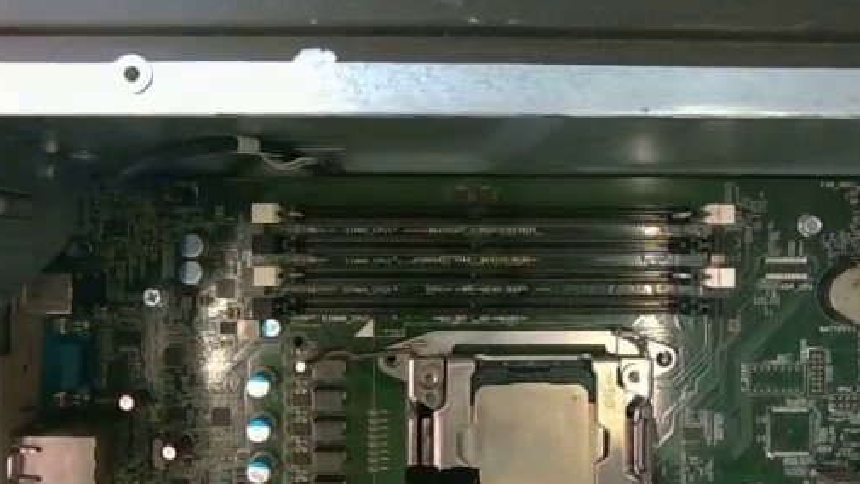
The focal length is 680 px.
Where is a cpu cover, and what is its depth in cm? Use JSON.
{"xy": [428, 437], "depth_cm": 22.6}
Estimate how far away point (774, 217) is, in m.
0.235
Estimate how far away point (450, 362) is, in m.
0.225
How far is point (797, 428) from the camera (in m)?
0.234
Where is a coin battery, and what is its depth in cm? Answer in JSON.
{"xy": [854, 293], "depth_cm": 22.9}
